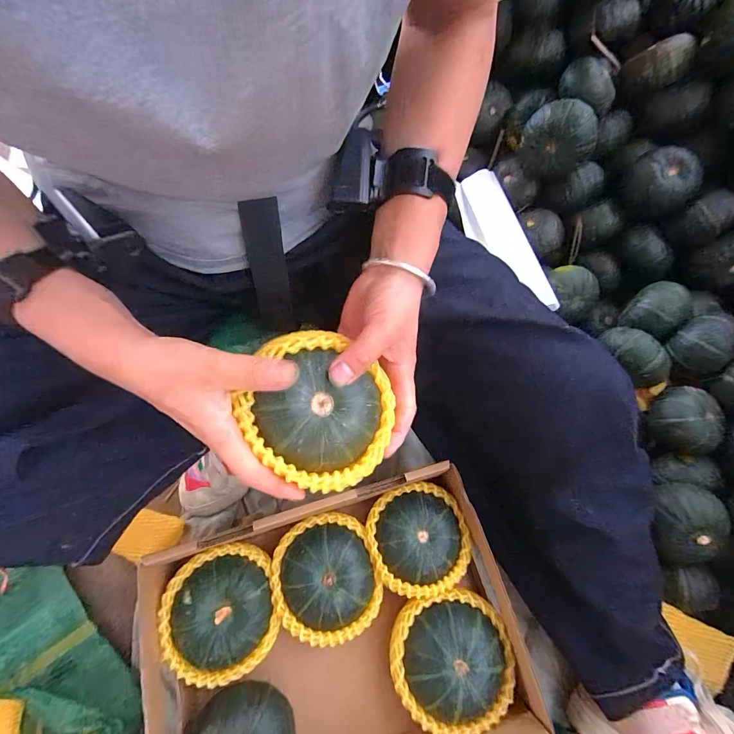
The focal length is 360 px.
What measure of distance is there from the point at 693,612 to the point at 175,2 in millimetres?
719

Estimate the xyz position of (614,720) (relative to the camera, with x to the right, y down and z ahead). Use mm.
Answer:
(267, 382, 391)

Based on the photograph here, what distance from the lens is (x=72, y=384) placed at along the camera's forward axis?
0.993 feet

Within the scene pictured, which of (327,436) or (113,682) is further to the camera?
(113,682)

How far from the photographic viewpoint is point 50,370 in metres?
0.293

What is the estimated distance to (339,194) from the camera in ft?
0.965

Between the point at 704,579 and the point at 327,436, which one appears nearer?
the point at 327,436

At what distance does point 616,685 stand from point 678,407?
13.23 inches

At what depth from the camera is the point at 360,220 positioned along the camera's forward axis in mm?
347

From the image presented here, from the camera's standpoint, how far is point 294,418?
26.2 cm

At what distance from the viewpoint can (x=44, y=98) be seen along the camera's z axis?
0.150 m

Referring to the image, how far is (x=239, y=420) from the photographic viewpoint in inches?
10.17

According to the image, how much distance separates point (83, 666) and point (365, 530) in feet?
1.263

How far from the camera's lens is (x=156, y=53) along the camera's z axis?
0.158 metres

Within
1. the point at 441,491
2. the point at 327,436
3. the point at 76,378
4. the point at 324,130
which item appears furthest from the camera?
the point at 441,491

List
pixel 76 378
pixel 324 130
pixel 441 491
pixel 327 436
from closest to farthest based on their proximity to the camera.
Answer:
1. pixel 324 130
2. pixel 327 436
3. pixel 76 378
4. pixel 441 491

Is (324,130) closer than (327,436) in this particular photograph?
Yes

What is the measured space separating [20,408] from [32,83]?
0.236 metres

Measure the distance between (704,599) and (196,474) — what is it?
0.669 meters

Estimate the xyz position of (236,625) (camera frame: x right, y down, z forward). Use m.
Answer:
(-0.130, 0.257, 0.360)

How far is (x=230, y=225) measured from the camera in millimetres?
306

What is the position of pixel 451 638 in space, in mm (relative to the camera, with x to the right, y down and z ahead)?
(84, 270, 360)

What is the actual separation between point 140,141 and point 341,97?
0.107m
